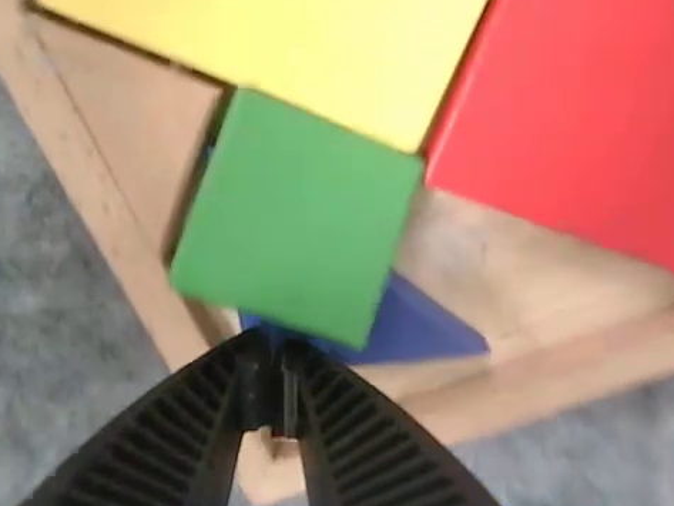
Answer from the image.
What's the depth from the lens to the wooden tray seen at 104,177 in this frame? roughly 4.5 in
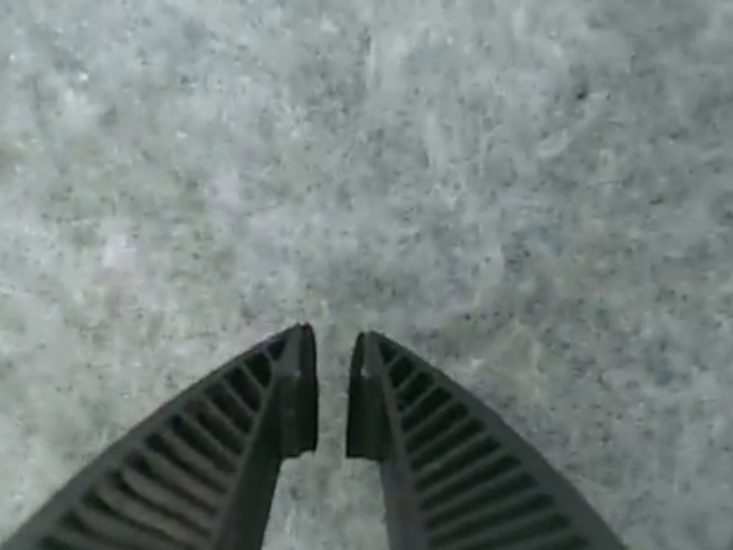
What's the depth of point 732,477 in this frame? roughly 5.4 in
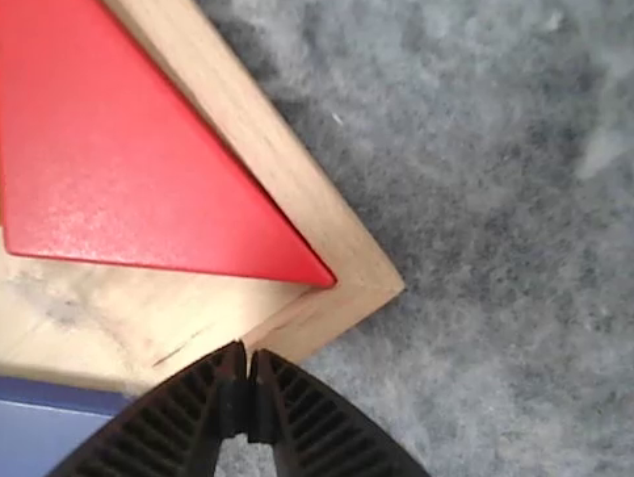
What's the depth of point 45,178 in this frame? roughly 4.6 in
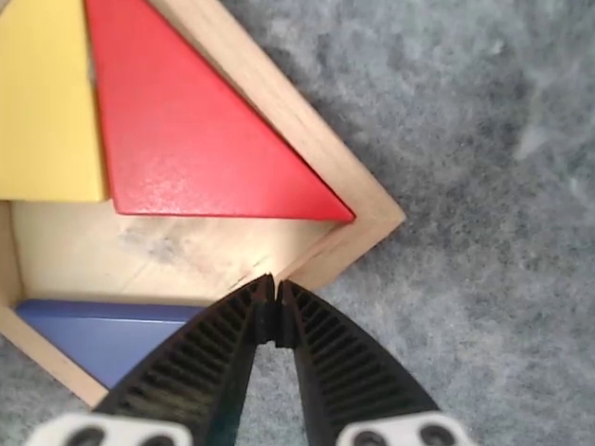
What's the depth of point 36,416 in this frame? roughly 6.4 in
